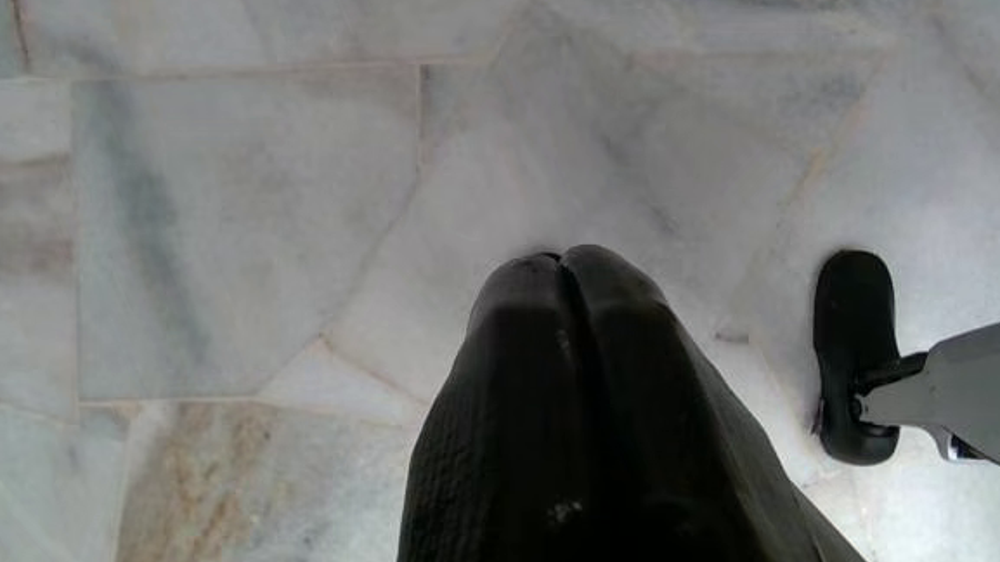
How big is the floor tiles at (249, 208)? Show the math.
Physical size ≈ 30.4 cm
Endpoints: (245, 75), (256, 387)
Size in the image = √((256 - 245)² + (387 - 75)²) = 312 px
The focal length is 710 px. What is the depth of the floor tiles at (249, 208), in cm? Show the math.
Depth = focal length × physical size / size in the image = 710 × 30.4 / 312 = 69.2 cm
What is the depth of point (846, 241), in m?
0.672
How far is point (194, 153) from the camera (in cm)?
69.5
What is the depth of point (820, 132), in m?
0.676
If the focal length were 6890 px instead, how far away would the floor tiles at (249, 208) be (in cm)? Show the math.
Depth = focal length × physical size / size in the image = 6890 × 30.4 / 312 = 671.3 cm
